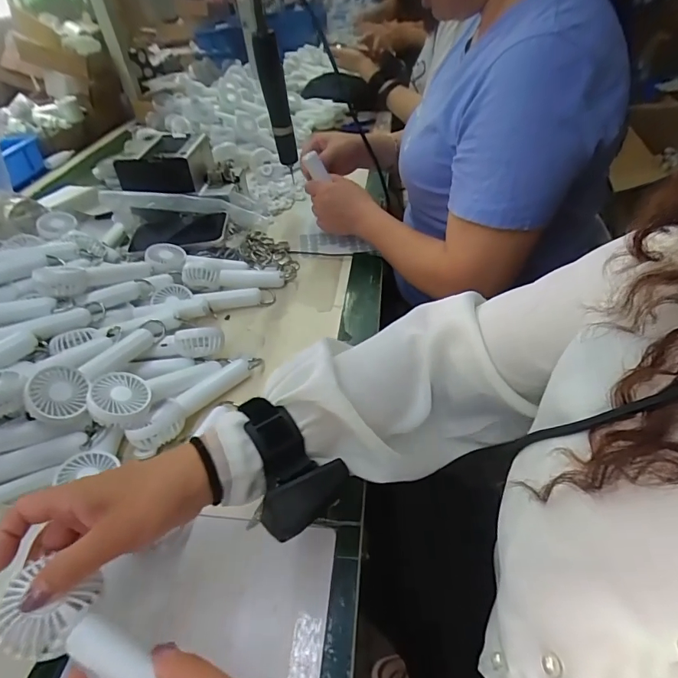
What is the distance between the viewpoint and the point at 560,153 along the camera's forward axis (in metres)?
0.449

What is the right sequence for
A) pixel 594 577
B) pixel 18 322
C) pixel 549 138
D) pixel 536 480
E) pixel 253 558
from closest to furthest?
pixel 594 577 < pixel 536 480 < pixel 253 558 < pixel 549 138 < pixel 18 322

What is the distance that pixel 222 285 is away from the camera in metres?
0.639

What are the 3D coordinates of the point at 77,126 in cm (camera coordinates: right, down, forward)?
(-77.2, -62.7, 126.0)

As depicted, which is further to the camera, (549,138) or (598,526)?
(549,138)

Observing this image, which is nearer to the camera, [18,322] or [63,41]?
[18,322]

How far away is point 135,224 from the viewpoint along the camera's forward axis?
75.3 centimetres

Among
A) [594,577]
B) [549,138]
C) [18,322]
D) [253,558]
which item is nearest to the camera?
[594,577]

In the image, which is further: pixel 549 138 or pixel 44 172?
pixel 44 172

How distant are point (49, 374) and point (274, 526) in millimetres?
288

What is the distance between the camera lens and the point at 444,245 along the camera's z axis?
21.64 inches

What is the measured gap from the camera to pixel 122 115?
143.2cm

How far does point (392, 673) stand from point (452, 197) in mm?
765

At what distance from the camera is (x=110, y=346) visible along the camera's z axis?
498mm

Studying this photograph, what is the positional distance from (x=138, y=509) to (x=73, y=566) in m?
0.045

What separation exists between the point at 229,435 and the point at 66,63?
1513 mm

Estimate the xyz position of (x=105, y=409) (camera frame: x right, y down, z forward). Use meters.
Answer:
(-0.223, 0.067, 0.410)

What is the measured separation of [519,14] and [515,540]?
0.506m

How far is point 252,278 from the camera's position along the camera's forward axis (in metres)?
0.647

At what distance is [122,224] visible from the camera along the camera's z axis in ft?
2.491

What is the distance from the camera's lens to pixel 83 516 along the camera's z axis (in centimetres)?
27.5

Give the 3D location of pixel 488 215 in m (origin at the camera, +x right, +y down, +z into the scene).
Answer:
(0.161, -0.134, 0.479)

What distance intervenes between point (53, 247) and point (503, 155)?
0.561 m
